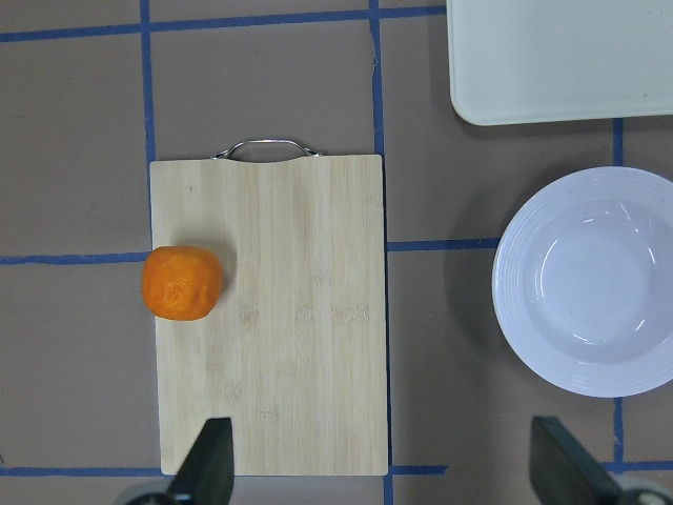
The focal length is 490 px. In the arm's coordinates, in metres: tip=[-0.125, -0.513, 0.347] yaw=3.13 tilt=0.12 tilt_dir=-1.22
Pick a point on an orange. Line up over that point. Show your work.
Orange: pixel (181, 282)
Where the gripper would land: (368, 308)
Offset right in the picture ≈ -0.169 m
Offset up in the picture ≈ 0.035 m
Picture right, in the arm's axes = (cos(yaw), sin(yaw)) = (cos(3.13), sin(3.13)) = (-1.000, 0.012)
Picture up, in the arm's axes = (-sin(yaw), cos(yaw)) = (-0.012, -1.000)
Move = offset right · picture right + offset up · picture up = -0.169 · (-1.000, 0.012) + 0.035 · (-0.012, -1.000) = (0.169, -0.037) m
Target = tip + move = (-0.125, -0.513) + (0.169, -0.037) = (0.044, -0.550) m
Length of the move = √(0.169² + (-0.037)²) = 0.173 m
Lined up already (within 0.02 m)? 0.173 ≥ 0.02, so no
